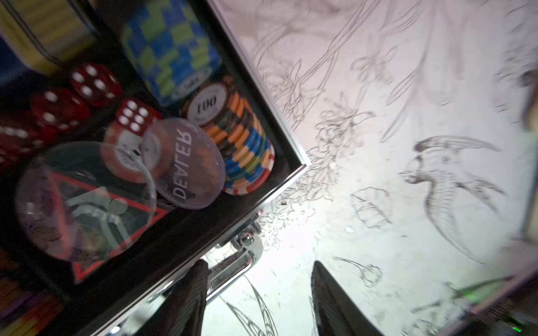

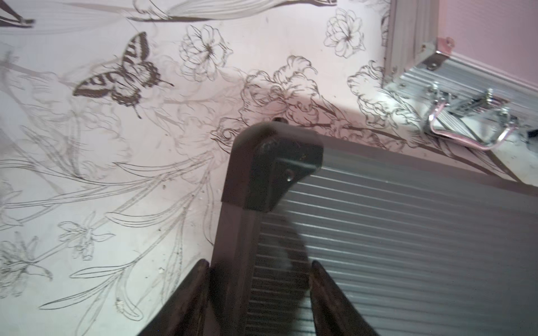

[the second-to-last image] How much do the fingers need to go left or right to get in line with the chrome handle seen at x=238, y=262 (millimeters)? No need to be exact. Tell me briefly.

Probably 16 millimetres to the left.

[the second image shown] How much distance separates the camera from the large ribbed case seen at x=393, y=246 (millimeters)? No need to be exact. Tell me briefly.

Close to 117 millimetres.

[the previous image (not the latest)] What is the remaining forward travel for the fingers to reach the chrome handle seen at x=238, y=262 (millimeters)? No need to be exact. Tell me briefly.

34 millimetres forward.

